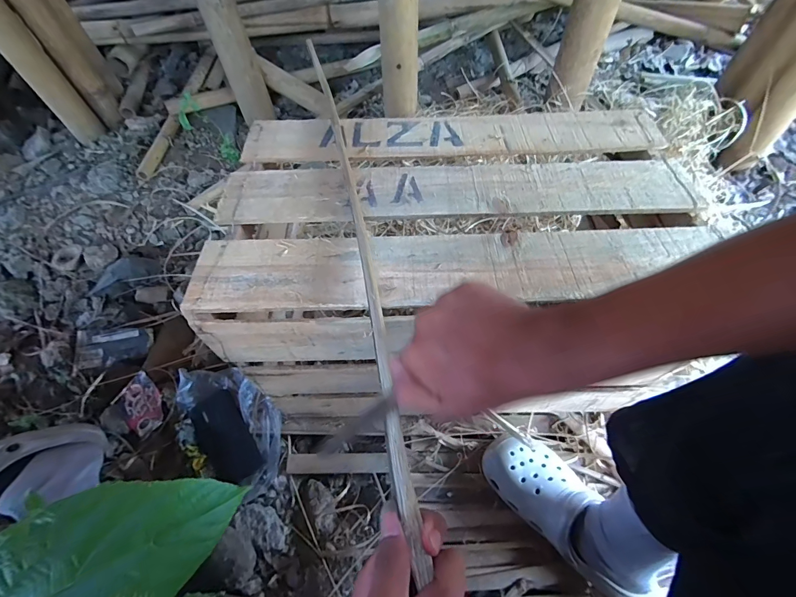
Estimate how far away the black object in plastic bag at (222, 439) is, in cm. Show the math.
Opposite edges: (180, 370), (263, 492)
Actual size ~ 26.5 cm
Size in the image = sqrt((263 - 180)**2 + (492 - 370)**2) = 148 px
Focal length ~ 360 px
Depth = focal length * actual size / size in the image = 360 * 26.5 / 148 = 64.5 cm
